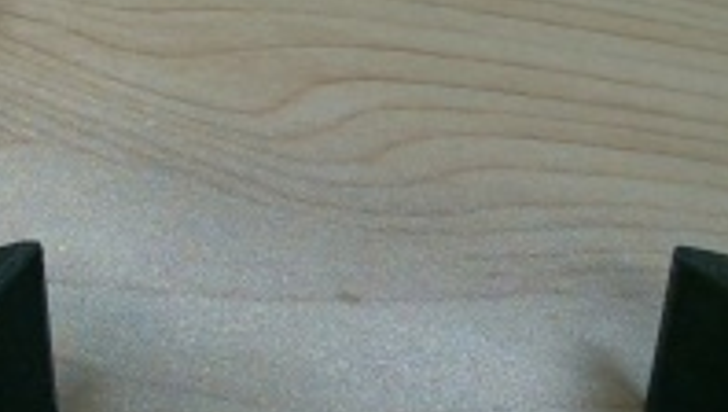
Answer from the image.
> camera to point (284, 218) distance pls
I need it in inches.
4.5 inches.
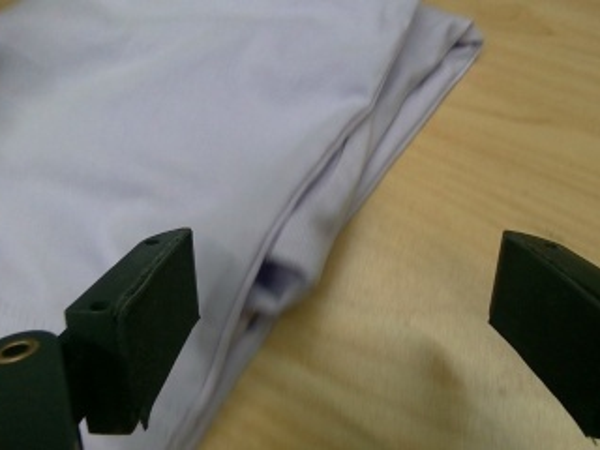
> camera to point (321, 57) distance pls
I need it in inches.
6.4 inches.
